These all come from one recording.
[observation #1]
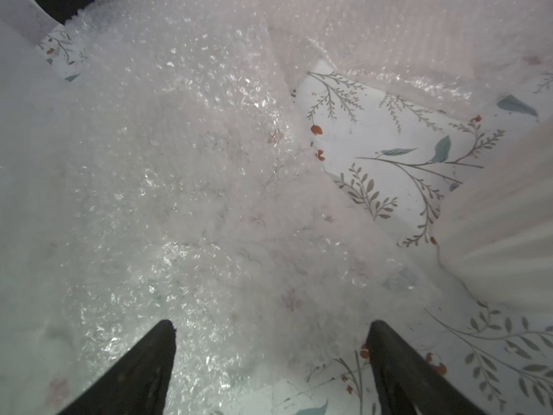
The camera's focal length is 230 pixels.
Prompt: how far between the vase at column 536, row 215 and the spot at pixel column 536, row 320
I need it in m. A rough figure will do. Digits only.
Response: 0.09

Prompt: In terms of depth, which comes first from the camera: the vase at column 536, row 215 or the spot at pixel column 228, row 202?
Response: vase at column 536, row 215

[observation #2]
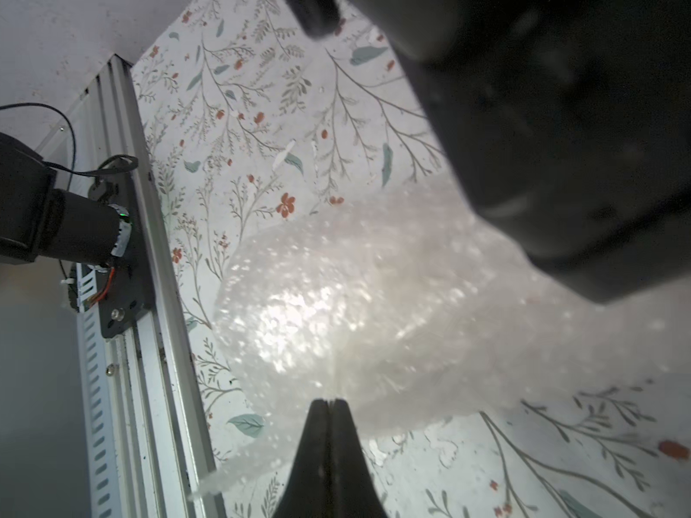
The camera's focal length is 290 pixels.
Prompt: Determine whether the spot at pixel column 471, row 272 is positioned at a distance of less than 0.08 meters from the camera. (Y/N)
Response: N

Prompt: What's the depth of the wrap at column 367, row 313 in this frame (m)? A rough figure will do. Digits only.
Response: 0.11

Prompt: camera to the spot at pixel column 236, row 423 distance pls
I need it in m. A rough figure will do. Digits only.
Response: 0.22

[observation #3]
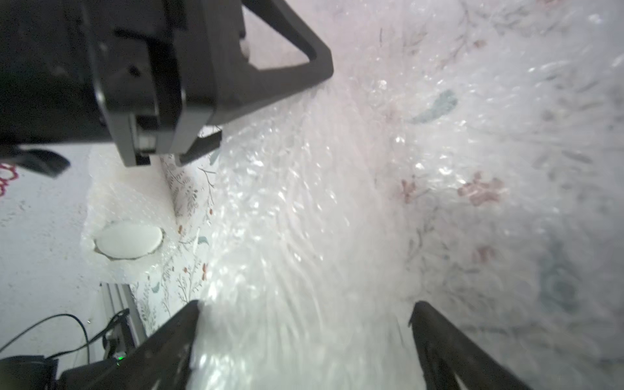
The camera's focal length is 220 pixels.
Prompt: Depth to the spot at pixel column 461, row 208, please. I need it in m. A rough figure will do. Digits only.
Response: 0.11

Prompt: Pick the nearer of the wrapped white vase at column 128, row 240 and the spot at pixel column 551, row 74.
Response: spot at pixel column 551, row 74

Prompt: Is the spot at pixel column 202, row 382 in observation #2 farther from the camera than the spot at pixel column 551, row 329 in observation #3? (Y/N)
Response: Y

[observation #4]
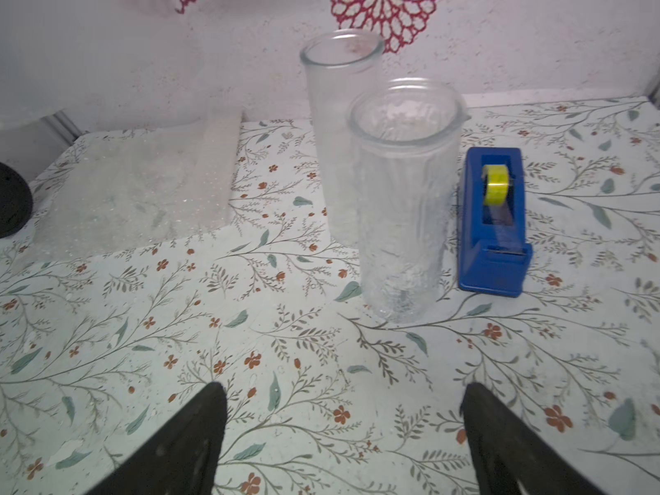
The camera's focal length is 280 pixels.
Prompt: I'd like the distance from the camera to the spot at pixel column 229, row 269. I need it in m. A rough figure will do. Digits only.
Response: 0.37

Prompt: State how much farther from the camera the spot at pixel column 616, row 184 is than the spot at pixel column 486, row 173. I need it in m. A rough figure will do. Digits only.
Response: 0.05

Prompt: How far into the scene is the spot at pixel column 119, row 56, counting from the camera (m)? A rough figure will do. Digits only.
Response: 0.55

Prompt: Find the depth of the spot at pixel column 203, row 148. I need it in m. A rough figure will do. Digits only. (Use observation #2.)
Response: 0.30

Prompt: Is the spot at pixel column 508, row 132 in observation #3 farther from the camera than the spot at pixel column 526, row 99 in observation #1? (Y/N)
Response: N

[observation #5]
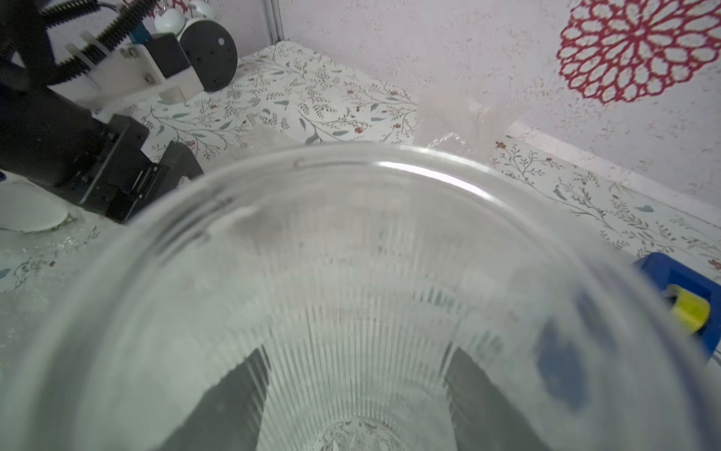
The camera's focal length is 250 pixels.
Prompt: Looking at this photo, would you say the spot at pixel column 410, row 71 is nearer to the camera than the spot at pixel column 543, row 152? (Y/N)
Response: N

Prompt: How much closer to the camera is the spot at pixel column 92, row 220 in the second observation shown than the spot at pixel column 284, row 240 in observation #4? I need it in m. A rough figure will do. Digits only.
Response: 0.12

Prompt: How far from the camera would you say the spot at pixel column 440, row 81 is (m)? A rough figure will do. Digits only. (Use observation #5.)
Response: 0.53

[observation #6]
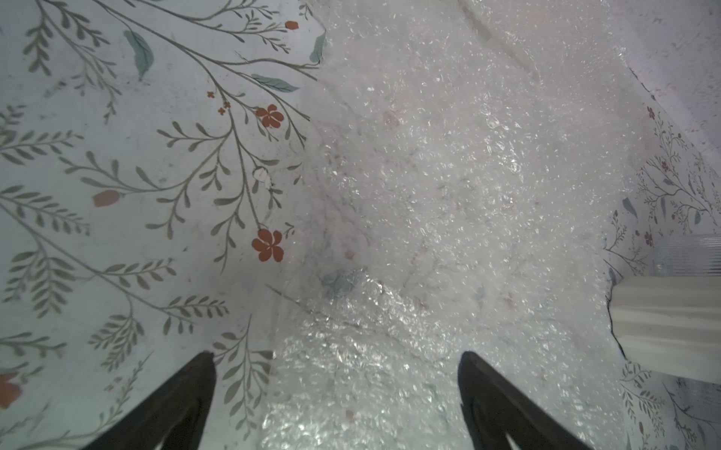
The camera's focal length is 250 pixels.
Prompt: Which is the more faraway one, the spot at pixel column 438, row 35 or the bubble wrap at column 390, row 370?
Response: spot at pixel column 438, row 35

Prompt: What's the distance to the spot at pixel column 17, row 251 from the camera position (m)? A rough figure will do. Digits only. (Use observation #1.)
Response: 0.21

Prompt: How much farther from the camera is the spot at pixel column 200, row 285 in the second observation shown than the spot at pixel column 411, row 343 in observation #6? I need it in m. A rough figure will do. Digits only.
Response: 0.10

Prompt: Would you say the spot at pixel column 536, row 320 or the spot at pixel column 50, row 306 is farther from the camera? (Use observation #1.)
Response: spot at pixel column 50, row 306

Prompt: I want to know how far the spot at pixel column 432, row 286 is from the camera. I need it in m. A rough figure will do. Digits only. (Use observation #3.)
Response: 0.11

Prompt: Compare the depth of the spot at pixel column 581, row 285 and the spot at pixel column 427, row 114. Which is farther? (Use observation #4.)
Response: spot at pixel column 581, row 285

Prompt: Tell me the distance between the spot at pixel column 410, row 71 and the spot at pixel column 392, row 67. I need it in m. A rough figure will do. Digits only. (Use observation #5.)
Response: 0.05

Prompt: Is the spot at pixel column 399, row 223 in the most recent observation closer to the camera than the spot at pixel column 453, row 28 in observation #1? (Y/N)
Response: Y

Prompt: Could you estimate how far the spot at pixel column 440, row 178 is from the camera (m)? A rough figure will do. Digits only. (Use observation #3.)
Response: 0.12

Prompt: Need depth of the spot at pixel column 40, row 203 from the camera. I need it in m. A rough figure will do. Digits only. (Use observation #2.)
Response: 0.22

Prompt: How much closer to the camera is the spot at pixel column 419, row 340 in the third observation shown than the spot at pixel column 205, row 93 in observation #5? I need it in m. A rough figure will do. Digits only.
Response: 0.43

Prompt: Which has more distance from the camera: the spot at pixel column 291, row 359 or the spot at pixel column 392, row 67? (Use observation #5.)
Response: spot at pixel column 392, row 67

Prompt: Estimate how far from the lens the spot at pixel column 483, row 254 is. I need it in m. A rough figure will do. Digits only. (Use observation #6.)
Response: 0.19

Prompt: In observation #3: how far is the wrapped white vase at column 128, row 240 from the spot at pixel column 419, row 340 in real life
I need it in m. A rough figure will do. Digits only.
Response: 0.33

